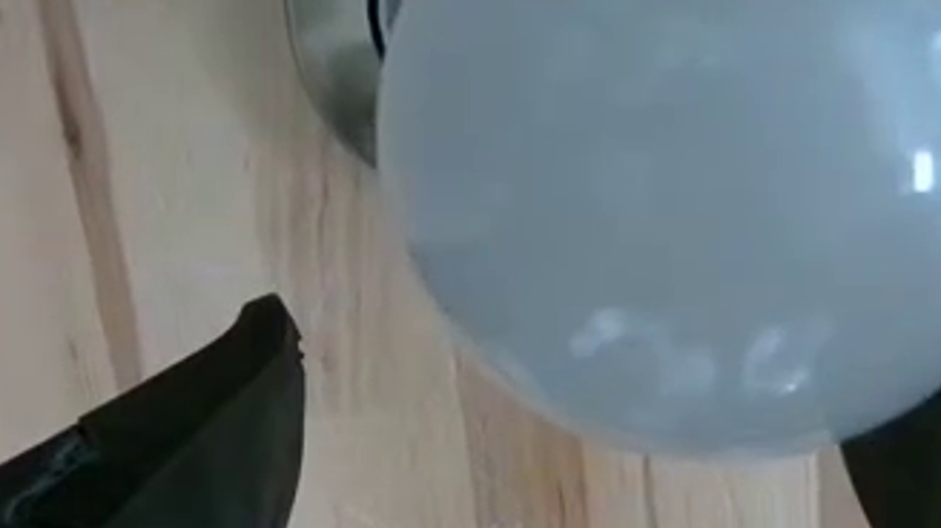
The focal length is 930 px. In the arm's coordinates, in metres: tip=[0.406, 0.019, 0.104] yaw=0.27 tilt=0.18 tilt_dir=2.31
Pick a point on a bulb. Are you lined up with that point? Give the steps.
Bulb: at (727, 93)
Spot straight below the gripper: (575, 344)
Error right in the image ≈ 0.010 m
Error up in the image ≈ 0.033 m
Image right, in the arm's axes = (cos(yaw), sin(yaw)) = (cos(0.27), sin(0.27)) = (0.964, 0.267)
Image up, in the arm's axes = (-sin(yaw), cos(yaw)) = (-0.267, 0.964)
Move = error right * image right + error up * image up = 0.010 * (0.964, 0.267) + 0.033 * (-0.267, 0.964) = (0.001, 0.034) m
New position = tip + move = (0.406, 0.019) + (0.001, 0.034) = (0.407, 0.053) m
Distance to move = sqrt(0.001^2 + 0.034^2) = 0.034 m
Lined up (within 0.02 m)? 0.034 >= 0.02, so no
